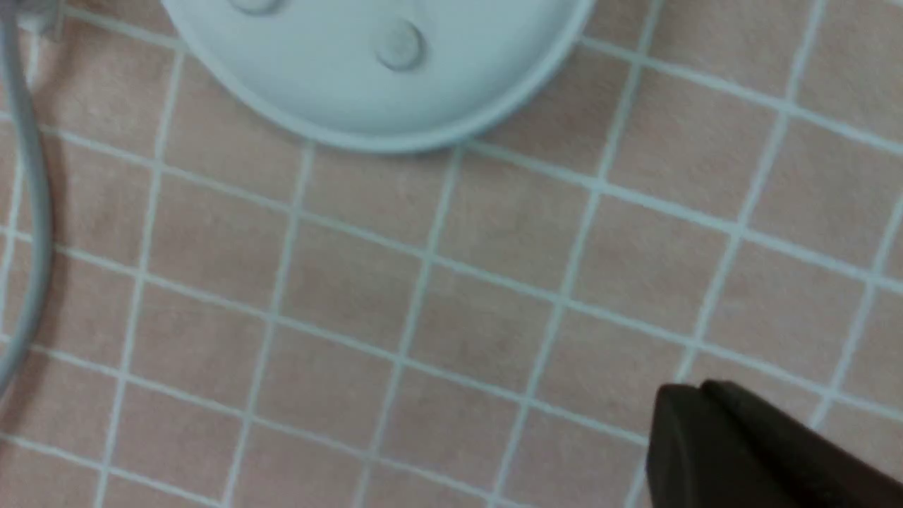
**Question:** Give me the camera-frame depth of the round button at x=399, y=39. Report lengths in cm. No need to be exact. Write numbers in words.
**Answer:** eighteen centimetres

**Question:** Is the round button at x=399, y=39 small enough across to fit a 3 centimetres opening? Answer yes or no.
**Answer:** yes

